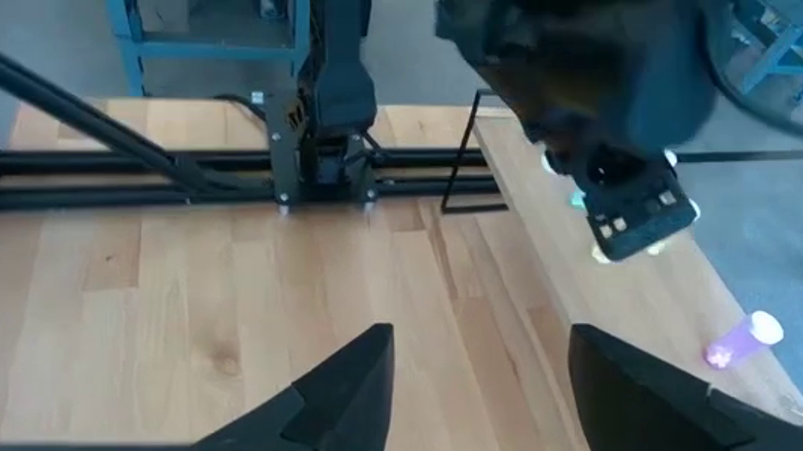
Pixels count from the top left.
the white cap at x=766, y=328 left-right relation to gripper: Right
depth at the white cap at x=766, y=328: 14.9 inches
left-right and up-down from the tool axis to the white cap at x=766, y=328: Right 10.2 inches / down 4.9 inches
